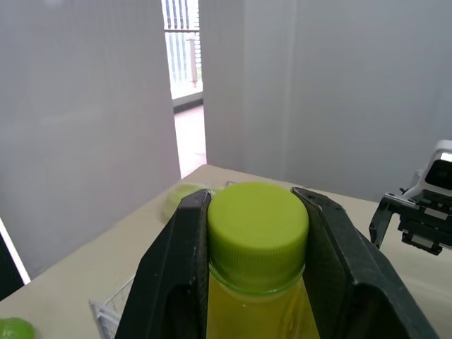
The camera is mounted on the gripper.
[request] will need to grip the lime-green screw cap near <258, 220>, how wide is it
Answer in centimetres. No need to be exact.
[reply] about 3 cm
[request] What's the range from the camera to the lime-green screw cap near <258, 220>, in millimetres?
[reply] about 79 mm
